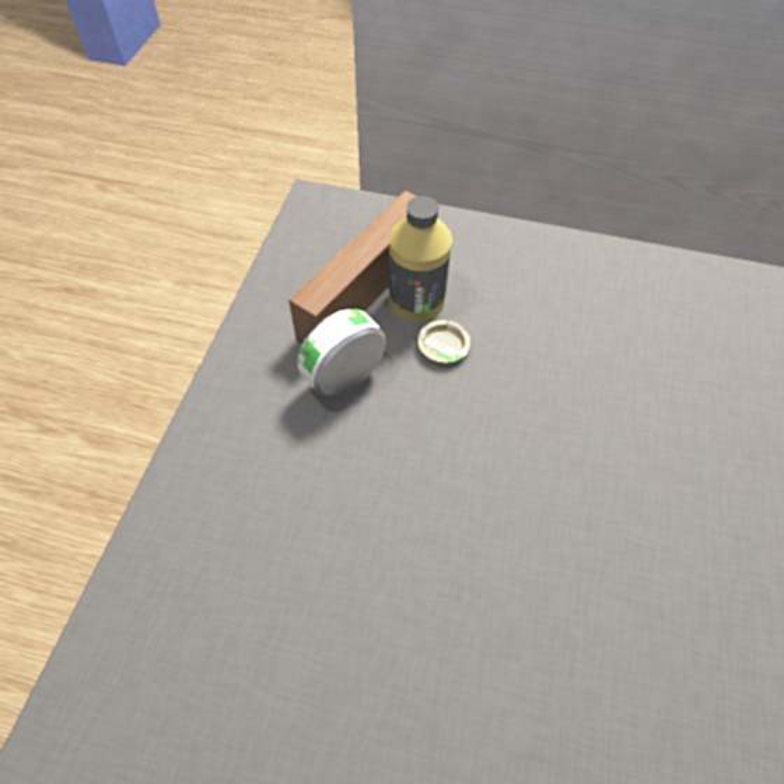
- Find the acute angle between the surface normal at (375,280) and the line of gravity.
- 90°.
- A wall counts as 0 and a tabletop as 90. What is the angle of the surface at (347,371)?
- 0°.
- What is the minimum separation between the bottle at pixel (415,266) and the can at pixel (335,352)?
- 5.4 cm.
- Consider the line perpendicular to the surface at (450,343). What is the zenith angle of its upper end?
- 0°.
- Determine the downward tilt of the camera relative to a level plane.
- 57°.
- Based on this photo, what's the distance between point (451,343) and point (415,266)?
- 9.6 cm.
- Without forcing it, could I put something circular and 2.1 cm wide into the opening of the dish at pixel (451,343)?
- Yes.
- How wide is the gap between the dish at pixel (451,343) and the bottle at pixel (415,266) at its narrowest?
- 1.2 cm.
